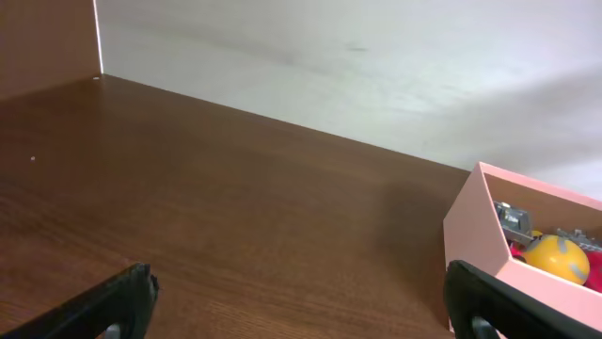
Q: Does the yellow ball at pixel (552, 253) appear on the left or right relative to the tool tip?
A: right
Q: Give me the range from the camera to the yellow ball at pixel (552, 253).
A: ~30.4 cm
